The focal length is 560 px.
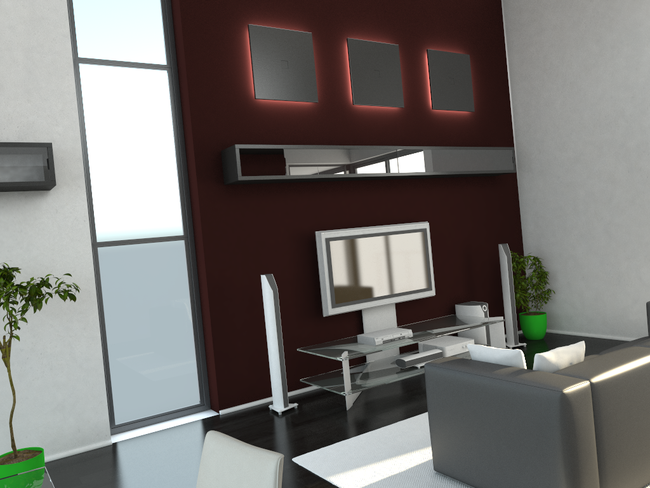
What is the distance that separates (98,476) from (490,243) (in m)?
4.93

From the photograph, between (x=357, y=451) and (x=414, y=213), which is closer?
(x=357, y=451)

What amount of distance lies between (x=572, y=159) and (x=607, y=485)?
15.2 ft

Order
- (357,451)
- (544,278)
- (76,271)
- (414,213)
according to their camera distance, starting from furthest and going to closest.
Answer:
(544,278) → (414,213) → (76,271) → (357,451)

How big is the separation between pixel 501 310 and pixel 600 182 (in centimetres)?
186

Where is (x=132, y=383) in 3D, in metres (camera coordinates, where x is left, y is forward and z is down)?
(1.60, 4.69, 1.16)

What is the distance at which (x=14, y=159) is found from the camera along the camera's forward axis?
3823 mm

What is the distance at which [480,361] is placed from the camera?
316 centimetres

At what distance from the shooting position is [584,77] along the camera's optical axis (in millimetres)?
6299

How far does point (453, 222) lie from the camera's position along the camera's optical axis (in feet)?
21.4

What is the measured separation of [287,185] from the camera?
5.33 m

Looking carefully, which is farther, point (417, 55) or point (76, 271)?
point (417, 55)

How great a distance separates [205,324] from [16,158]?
2006 mm

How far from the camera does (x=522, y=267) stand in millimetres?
6809

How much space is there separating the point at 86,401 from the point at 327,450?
1918 millimetres

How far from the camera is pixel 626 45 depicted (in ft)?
19.3

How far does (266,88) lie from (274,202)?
1045 mm

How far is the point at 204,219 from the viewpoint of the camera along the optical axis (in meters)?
4.86

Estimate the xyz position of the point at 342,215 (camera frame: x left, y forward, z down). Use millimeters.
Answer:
(-175, 5658, -284)

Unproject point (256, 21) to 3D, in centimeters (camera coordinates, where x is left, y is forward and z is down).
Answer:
(63, 521, -206)

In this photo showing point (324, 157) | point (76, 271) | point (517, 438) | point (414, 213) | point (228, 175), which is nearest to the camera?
point (517, 438)

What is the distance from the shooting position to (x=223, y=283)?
493cm

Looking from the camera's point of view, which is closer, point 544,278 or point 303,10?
point 303,10
